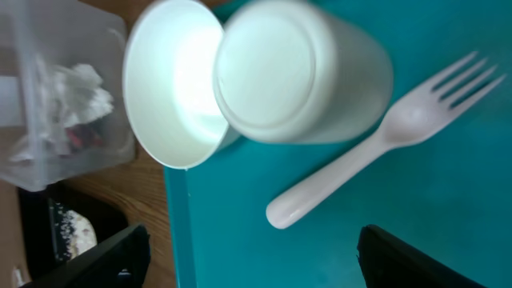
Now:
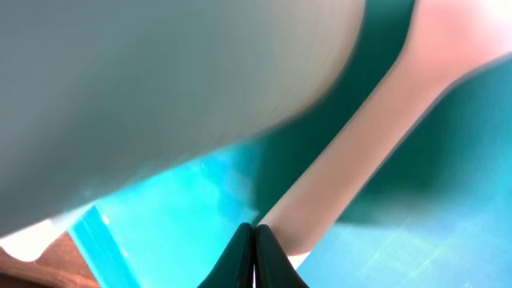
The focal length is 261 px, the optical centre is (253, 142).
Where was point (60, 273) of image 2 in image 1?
[126, 198]
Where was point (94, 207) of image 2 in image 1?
hidden
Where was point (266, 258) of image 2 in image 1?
on the gripper
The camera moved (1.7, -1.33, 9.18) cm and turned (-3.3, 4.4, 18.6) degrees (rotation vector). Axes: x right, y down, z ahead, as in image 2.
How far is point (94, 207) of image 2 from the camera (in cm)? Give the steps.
In image 1: hidden, so can't triangulate
Estimated depth ≈ 16.3 cm
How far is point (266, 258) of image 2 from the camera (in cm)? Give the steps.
In image 1: it moves with the camera, so can't triangulate
Estimated depth ≈ 6.7 cm
